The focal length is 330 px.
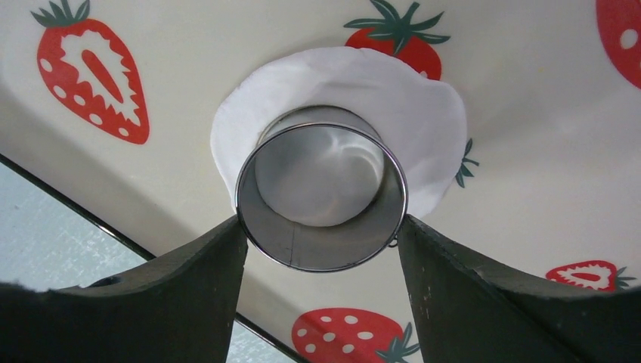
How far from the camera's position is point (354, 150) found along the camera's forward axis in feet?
0.517

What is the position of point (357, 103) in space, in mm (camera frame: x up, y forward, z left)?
(37, 149, -16)

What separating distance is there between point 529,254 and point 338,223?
0.361 feet

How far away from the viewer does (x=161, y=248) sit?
0.627 ft

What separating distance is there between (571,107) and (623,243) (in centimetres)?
8.8

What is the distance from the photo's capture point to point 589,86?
0.475ft

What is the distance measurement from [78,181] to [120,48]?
0.079 m

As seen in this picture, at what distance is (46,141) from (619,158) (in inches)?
11.39

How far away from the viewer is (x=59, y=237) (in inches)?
7.65

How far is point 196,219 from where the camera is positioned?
0.182m

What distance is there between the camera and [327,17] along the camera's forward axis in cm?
13.8

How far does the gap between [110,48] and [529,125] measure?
0.650 feet

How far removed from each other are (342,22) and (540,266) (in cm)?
17.1

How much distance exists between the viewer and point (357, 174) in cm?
16.3

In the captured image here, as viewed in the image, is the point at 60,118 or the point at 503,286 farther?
the point at 60,118

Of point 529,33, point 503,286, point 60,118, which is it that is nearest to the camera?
point 503,286

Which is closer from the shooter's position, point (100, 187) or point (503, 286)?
point (503, 286)

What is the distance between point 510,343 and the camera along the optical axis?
0.203 feet

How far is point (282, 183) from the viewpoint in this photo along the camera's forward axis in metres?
0.165

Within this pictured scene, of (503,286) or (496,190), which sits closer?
(503,286)

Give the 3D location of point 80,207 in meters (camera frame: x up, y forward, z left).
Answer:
(-0.014, 0.183, 0.138)

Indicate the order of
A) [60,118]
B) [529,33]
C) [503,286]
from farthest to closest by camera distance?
1. [60,118]
2. [529,33]
3. [503,286]

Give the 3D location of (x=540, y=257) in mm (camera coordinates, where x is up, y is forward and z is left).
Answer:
(-42, 182, -123)
